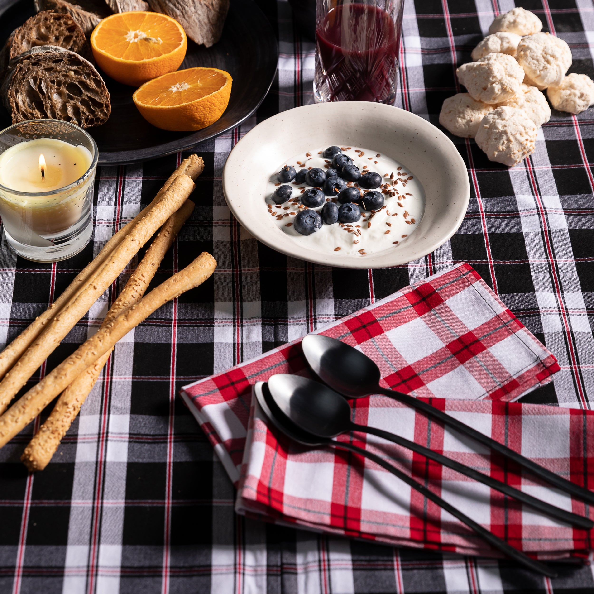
Of the pair the orange half near (185, 98) and the spoon bowl near (310, 404), the one farther out is the orange half.
The object referred to as the white ceramic bowl near (360, 133) is roughly 18.0 cm long.
Of the black spoon near (405, 479) and the orange half near (185, 98), the one you would call bigger is the black spoon.
